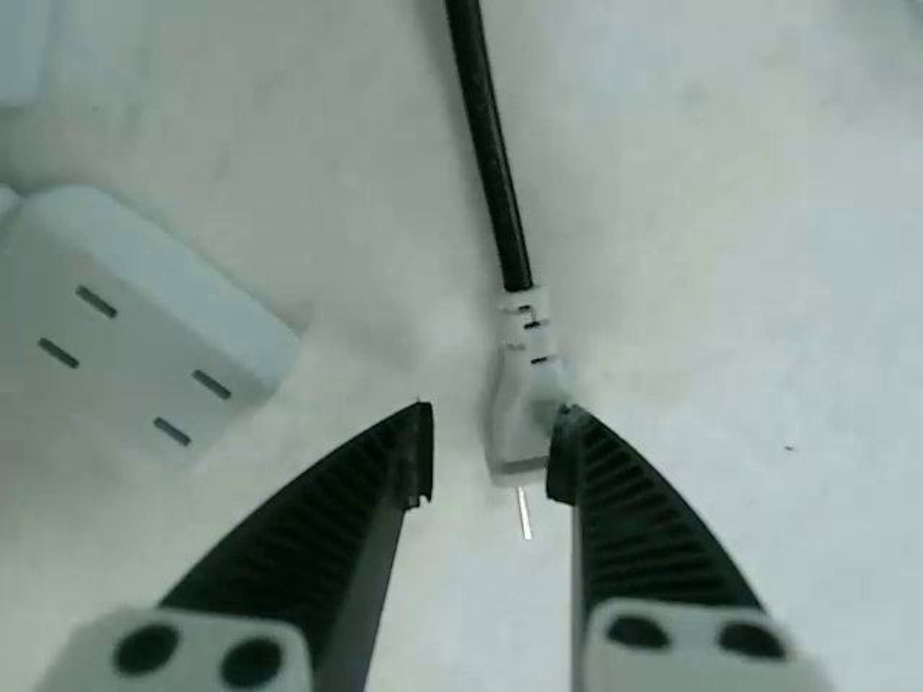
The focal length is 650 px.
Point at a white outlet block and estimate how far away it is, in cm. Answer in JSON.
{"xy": [136, 338], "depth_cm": 10.9}
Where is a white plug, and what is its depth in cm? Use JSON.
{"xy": [527, 384], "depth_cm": 12.8}
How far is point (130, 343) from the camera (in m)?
0.11
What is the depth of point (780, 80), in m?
0.11
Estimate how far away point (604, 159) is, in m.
0.12
